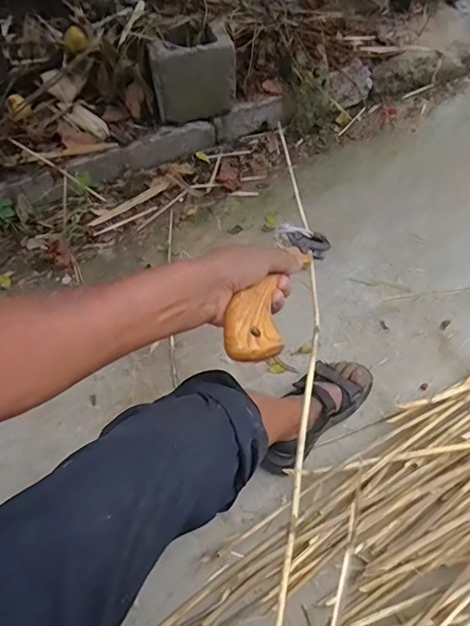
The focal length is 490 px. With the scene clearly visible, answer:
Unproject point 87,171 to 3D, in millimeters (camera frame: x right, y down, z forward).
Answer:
(-389, -374, 1281)

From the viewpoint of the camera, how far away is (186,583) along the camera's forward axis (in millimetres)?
762

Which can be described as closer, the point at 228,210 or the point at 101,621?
the point at 101,621

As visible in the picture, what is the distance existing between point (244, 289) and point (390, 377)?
2.129 ft

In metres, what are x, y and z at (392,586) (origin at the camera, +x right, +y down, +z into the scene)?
(0.241, 0.420, 0.745)

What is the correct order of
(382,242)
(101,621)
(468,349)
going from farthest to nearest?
(382,242) → (468,349) → (101,621)

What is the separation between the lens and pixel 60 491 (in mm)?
423

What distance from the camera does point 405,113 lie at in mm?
1583

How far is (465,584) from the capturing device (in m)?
0.706

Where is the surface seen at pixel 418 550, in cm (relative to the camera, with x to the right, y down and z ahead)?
(29.1, 37.6, 76.8)

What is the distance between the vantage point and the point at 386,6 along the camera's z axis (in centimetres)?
174.1

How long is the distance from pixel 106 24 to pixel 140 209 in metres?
0.510

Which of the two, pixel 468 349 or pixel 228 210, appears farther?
pixel 228 210

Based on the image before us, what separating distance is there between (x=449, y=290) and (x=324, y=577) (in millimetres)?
688

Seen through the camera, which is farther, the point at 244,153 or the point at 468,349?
the point at 244,153

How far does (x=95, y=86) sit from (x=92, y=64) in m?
0.060

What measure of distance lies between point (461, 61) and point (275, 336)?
5.607ft

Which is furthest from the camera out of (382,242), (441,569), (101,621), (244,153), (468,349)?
(244,153)

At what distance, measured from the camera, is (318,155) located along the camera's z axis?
1.452m

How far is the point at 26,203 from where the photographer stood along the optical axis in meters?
1.206

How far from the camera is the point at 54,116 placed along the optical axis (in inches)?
51.91

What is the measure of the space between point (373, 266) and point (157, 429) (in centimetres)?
86.3

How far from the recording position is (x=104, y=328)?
0.387 metres
